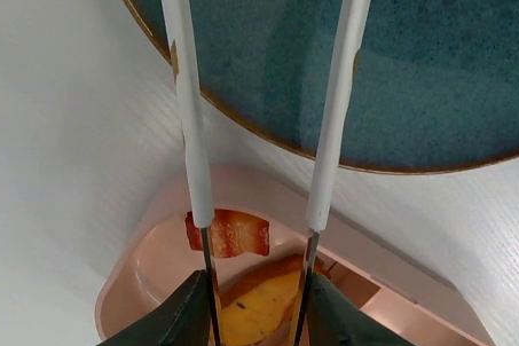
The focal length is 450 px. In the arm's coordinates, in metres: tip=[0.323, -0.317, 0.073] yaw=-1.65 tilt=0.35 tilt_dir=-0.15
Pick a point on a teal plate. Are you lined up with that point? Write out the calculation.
Teal plate: pixel (496, 53)
Where the gripper would land: (260, 223)
Gap right in the picture ≈ 0.083 m
Gap up in the picture ≈ 0.067 m
Picture right, in the arm's axes = (cos(yaw), sin(yaw)) = (cos(-1.65), sin(-1.65)) = (-0.079, -0.997)
Picture up, in the arm's axes = (-sin(yaw), cos(yaw)) = (0.997, -0.079)
Move = gap right × picture right + gap up × picture up = 0.083 × (-0.079, -0.997) + 0.067 × (0.997, -0.079) = (0.060, -0.088) m
Target = tip + move = (0.323, -0.317) + (0.060, -0.088) = (0.383, -0.405) m
Distance to move = √(0.060² + (-0.088)²) = 0.107 m
Lined up (within 0.02 m)? 0.107 ≥ 0.02, so no
